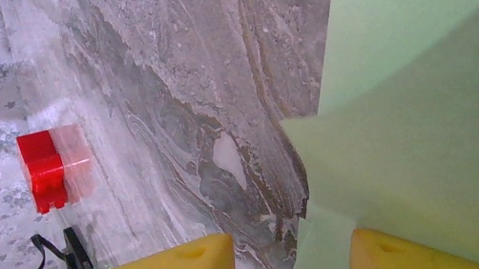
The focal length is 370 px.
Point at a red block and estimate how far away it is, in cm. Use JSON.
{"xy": [44, 169], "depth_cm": 41.2}
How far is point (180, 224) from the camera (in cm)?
18.8
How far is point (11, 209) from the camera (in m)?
0.64
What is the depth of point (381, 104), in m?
0.08
